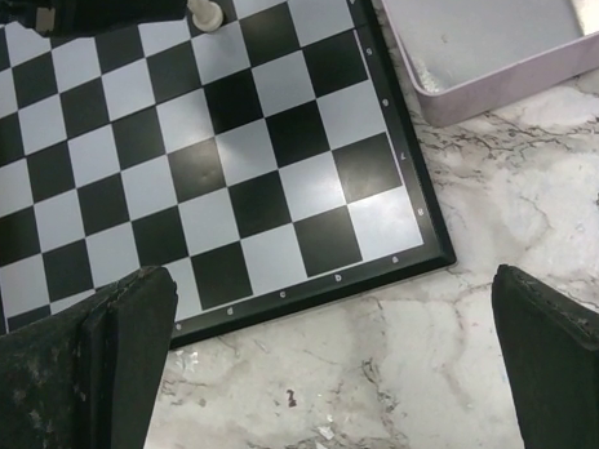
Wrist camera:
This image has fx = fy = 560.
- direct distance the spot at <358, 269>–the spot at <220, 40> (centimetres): 16.0
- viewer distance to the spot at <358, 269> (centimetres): 29.4
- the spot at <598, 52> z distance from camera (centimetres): 26.2
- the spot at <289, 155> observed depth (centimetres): 31.4
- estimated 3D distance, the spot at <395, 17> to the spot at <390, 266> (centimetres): 14.6
